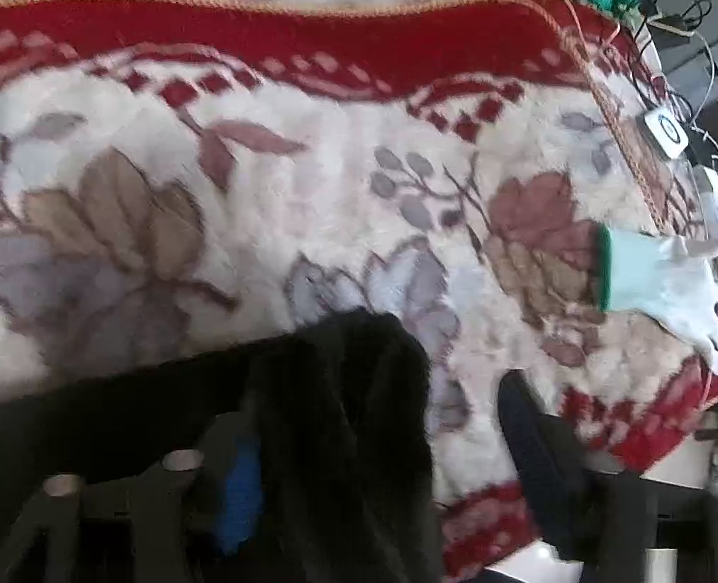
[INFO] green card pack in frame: no
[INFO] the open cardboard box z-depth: not in frame
